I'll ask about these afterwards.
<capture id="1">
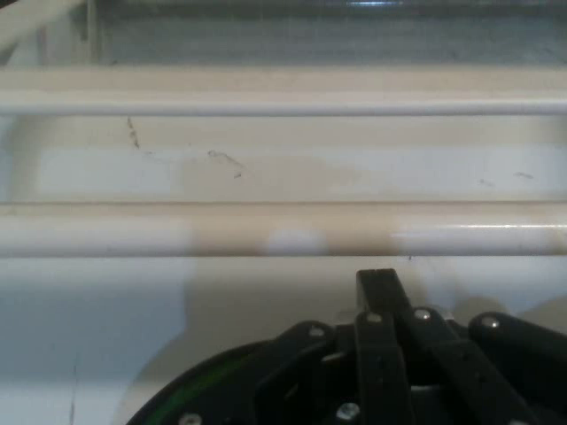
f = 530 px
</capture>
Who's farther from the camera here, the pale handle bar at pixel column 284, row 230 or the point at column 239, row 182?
The point at column 239, row 182
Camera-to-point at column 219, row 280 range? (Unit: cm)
30 cm
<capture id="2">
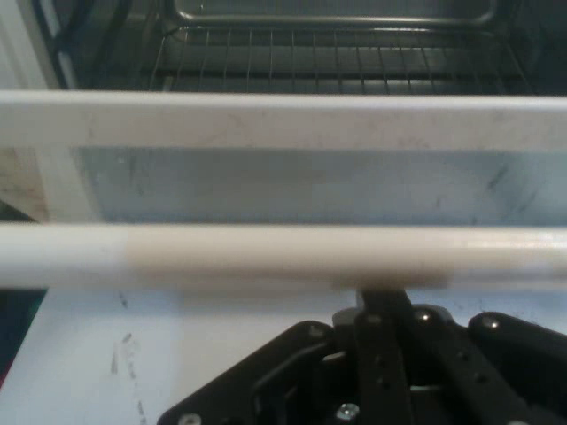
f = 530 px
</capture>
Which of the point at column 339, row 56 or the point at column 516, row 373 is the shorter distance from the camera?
The point at column 516, row 373
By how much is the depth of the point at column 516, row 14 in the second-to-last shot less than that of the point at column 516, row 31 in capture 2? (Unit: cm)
21 cm
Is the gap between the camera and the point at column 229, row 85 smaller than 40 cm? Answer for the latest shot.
No
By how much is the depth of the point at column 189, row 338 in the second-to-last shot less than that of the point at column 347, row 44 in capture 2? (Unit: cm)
37 cm
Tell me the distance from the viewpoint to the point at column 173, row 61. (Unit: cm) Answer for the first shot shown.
39 cm
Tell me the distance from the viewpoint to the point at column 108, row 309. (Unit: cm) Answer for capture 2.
42 cm
